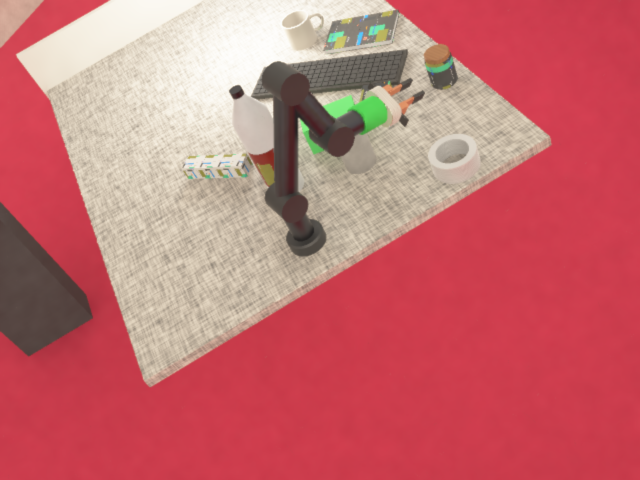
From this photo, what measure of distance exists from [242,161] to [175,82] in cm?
56.9

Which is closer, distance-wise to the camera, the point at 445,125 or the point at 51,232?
the point at 445,125

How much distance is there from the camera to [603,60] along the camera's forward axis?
9.193ft

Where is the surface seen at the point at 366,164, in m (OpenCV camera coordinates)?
(0.109, -0.177, 1.890)

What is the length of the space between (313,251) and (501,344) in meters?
0.723

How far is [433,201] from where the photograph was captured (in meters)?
1.768

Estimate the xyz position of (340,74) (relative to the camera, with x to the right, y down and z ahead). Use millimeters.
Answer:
(55, -443, 2160)

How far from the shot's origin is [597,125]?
261.6 centimetres

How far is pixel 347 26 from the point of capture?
7.550 ft

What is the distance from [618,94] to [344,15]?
3.219 feet

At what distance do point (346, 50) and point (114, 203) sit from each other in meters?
0.763

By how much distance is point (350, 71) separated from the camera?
215.3 cm

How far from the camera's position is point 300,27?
7.473 feet

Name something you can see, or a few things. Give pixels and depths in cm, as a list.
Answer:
- bottle [256, 133]: 178.8 cm
- jar [440, 67]: 194.2 cm

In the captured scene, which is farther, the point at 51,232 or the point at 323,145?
the point at 51,232

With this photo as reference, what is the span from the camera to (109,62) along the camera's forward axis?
8.782 ft

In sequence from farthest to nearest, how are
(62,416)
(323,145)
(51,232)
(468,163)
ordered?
(51,232), (62,416), (468,163), (323,145)

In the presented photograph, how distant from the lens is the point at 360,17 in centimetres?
230.8
